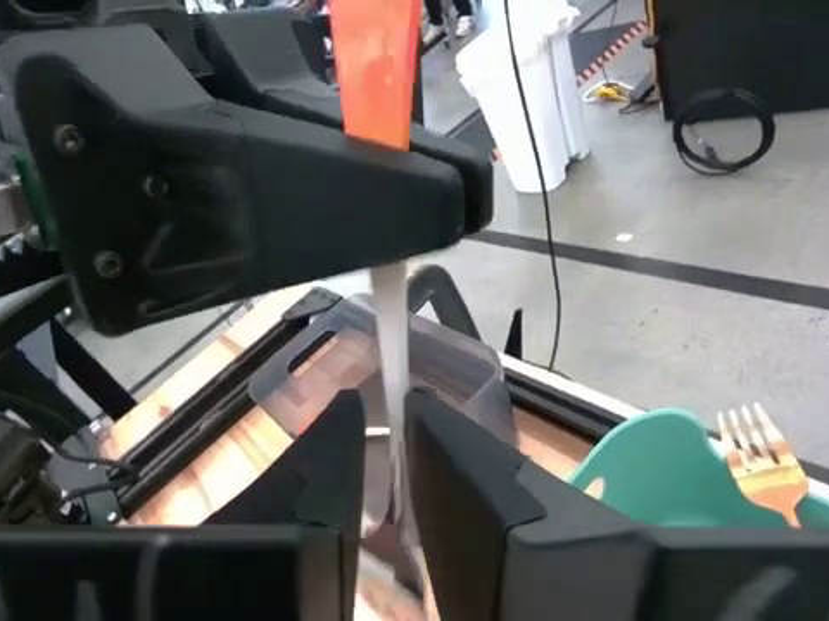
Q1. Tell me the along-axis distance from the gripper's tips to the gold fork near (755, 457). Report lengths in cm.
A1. 13.4 centimetres.

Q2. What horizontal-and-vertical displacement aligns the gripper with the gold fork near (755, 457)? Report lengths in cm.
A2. Shift 19.5 centimetres to the right and 10.6 centimetres down.

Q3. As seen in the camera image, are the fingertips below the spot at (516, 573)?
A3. No.

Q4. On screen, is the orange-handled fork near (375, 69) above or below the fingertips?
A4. In the picture, the orange-handled fork near (375, 69) is above the fingertips.

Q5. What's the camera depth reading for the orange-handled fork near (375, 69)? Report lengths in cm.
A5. 8.9 centimetres.

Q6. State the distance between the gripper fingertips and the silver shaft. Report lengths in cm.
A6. I'd put it at 1.5 centimetres.

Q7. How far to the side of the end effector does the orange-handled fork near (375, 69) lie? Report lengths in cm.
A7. Maybe 0.4 centimetres to the left.

